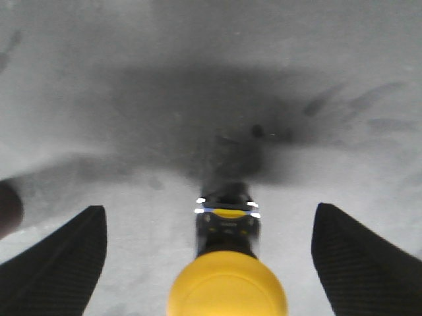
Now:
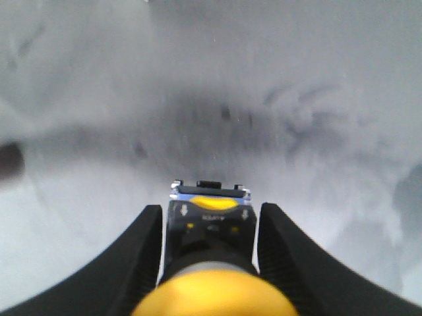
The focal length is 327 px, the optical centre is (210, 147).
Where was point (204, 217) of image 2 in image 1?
moved
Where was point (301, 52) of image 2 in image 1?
[352, 41]
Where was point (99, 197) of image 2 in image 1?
[114, 236]
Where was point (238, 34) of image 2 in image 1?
[268, 22]
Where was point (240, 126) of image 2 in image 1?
[275, 142]
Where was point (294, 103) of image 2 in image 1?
[343, 109]
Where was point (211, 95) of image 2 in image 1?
[237, 106]
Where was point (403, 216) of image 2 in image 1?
out of view
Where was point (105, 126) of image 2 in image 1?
[111, 153]
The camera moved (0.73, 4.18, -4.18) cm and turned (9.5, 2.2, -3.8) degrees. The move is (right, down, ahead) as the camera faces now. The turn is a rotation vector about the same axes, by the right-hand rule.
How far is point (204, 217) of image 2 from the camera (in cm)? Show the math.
Same point in image 1: it moved, so can't triangulate
Depth ≈ 10.4 cm
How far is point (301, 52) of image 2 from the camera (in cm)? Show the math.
Same point in image 1: (352, 41)
Lens distortion: small
Without the rotation = (352, 41) rotated by (-9.5, -2.2, 3.8) degrees = (337, 108)
Disparity in y = 108 - 52 = 56 px
Pixels from centre = 108 - 147 = -39 px
Depth = (focal length · move down - pixels from centre · move ahead) / disparity = (327 · 4.18 - (-39) · (-4.18)) / 56 = (1366.86 - 163.02) / 56 = 1203.84 / 56 = 21.5 cm
